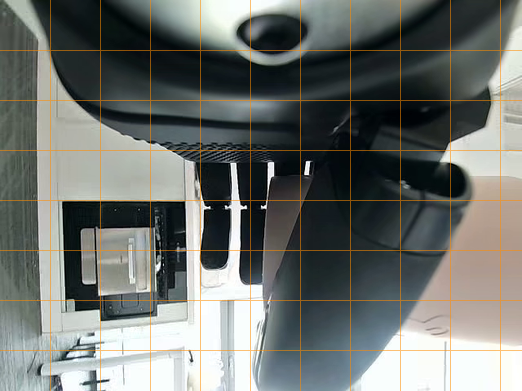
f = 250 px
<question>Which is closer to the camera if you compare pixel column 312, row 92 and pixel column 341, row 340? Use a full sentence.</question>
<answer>The nearer to the camera, of pixel column 312, row 92 and pixel column 341, row 340, is pixel column 312, row 92.</answer>
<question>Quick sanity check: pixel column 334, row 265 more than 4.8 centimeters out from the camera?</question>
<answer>Yes.</answer>
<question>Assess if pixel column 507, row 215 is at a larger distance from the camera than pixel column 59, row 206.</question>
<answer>No.</answer>
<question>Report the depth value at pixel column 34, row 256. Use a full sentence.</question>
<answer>Seen from the camera, pixel column 34, row 256 lies at a depth of 116.4 centimeters.</answer>
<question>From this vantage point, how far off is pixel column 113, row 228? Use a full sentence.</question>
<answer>Relative to the camera, pixel column 113, row 228 sits at a depth of 105.7 centimeters.</answer>
